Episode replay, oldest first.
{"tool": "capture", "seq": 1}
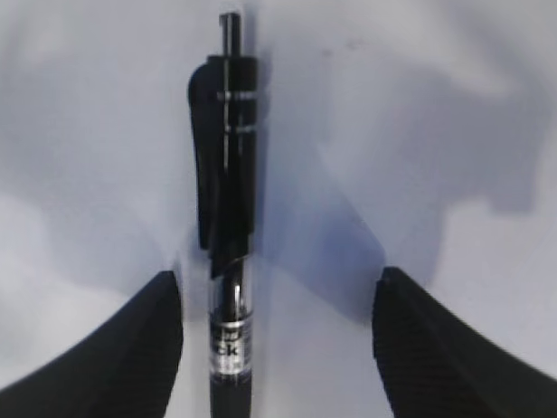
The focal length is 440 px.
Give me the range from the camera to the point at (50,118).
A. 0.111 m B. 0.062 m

A

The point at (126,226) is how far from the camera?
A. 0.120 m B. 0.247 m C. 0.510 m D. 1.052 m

A

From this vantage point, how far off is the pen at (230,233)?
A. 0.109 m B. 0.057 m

A

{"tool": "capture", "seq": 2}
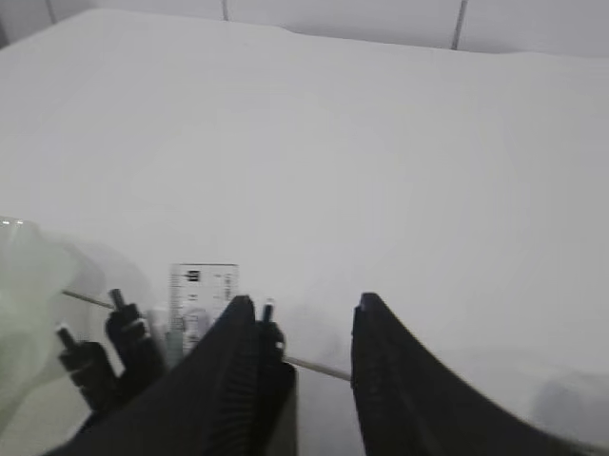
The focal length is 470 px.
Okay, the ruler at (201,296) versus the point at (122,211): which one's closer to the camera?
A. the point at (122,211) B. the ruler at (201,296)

B

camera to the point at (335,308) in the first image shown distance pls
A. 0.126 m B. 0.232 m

A

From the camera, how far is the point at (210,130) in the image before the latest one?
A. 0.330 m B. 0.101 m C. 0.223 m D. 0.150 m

B

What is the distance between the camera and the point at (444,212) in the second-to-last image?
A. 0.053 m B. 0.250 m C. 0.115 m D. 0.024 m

C

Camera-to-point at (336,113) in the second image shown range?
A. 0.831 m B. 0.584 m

B

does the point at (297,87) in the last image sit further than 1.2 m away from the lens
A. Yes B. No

B

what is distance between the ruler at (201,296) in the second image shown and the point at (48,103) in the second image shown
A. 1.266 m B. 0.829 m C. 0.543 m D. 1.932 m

C

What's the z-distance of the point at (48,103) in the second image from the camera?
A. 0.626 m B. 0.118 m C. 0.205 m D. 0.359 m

A

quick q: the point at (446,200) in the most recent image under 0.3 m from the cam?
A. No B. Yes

A

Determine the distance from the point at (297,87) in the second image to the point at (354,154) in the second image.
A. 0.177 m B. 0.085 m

A

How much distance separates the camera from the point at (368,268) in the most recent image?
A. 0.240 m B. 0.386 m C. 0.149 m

B

